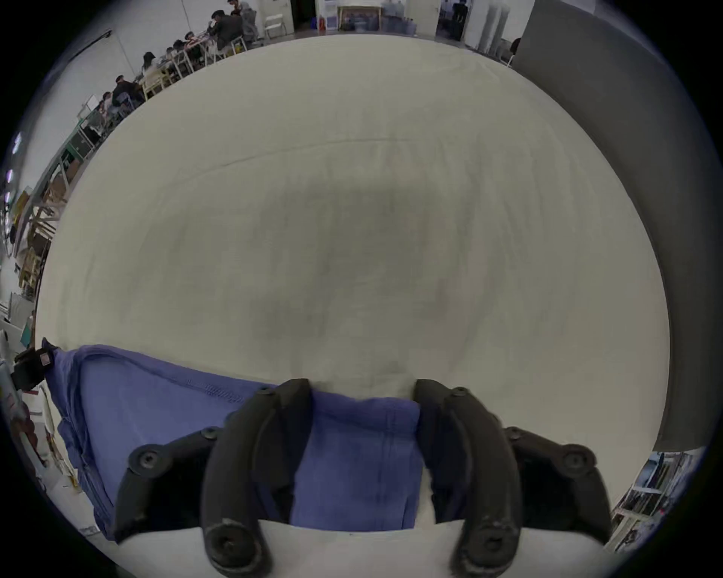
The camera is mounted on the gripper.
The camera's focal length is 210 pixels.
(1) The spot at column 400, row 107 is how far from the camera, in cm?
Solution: Approx. 38.3 cm.
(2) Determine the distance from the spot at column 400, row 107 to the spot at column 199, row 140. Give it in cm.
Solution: Approx. 59.9 cm.
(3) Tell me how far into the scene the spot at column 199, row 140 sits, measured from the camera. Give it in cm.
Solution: Approx. 42.9 cm.
